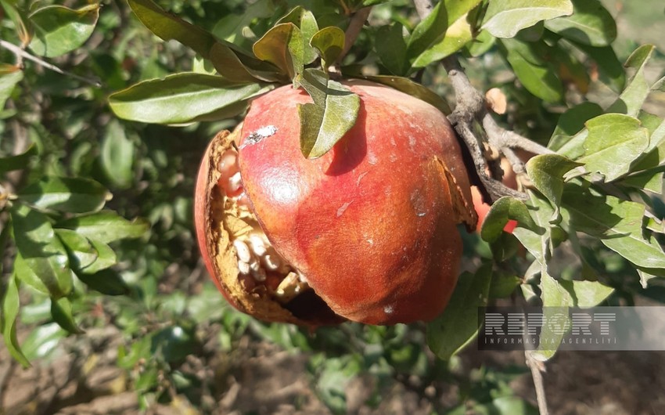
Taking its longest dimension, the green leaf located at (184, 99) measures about 5.7 centimeters.
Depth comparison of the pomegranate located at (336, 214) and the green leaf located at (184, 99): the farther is the green leaf.
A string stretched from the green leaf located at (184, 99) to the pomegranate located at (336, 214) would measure 7.9 centimeters.
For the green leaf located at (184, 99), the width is 1.6 centimeters.
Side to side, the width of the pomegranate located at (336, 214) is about 8.4 centimeters.
